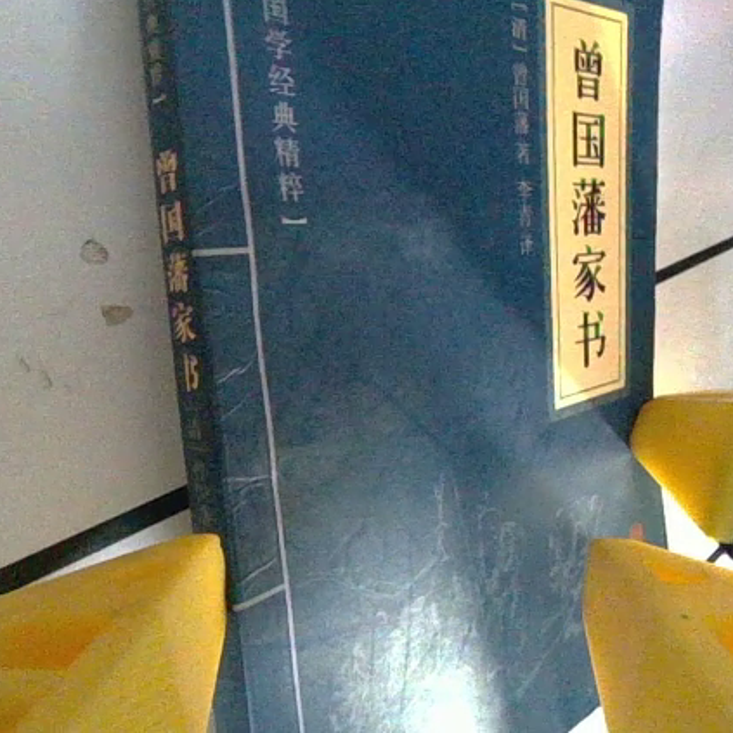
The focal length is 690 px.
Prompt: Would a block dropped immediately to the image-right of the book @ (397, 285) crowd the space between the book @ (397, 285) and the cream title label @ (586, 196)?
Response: Yes.

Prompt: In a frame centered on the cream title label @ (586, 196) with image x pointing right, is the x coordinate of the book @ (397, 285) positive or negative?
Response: Negative.

